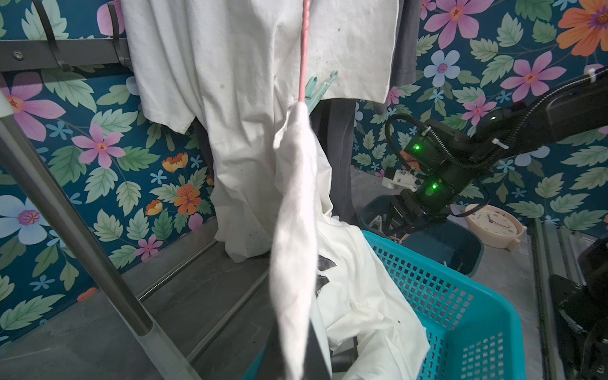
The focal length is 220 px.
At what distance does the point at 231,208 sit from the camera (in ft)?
1.507

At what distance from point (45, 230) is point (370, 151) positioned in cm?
90.1

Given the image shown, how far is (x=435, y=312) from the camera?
403mm

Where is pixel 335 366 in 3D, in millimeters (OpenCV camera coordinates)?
(46, 244, 325)

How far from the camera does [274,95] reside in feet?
1.056

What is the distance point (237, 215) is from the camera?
17.65 inches

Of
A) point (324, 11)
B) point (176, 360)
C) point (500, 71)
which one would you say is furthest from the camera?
point (500, 71)

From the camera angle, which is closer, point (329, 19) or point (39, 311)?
point (329, 19)

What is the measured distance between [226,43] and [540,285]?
757 mm

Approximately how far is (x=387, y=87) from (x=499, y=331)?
0.360m

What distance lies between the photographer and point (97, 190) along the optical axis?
1.319 feet

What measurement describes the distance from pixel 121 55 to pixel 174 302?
16.32 inches

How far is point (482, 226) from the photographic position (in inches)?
23.30

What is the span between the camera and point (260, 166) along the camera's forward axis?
0.372 m

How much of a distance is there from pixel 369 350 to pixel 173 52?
50.9cm

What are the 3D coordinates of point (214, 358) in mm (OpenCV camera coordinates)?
(-145, 255, 349)

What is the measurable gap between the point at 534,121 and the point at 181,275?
65.1 centimetres

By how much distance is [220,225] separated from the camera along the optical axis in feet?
1.620

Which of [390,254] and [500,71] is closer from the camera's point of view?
[390,254]

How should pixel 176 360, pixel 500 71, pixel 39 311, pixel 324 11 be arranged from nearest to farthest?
pixel 324 11
pixel 176 360
pixel 39 311
pixel 500 71

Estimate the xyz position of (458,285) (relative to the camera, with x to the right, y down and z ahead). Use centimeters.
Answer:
(25.4, 14.8, 37.0)

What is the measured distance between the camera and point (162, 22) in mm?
320

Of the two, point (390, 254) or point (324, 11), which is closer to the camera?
point (324, 11)
